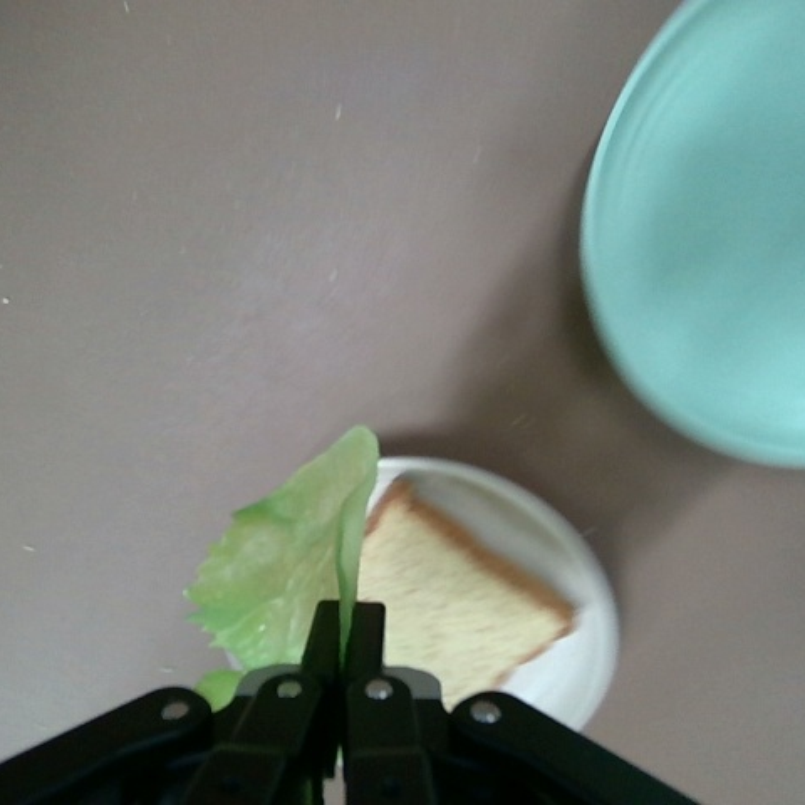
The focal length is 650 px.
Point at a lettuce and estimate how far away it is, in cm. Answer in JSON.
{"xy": [289, 549], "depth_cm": 14.7}
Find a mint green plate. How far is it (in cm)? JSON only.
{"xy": [755, 213], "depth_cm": 25.8}
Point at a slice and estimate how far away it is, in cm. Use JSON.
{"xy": [468, 616], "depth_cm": 32.5}
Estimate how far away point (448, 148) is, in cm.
27.3
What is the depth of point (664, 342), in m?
0.27
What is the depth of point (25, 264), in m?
0.32
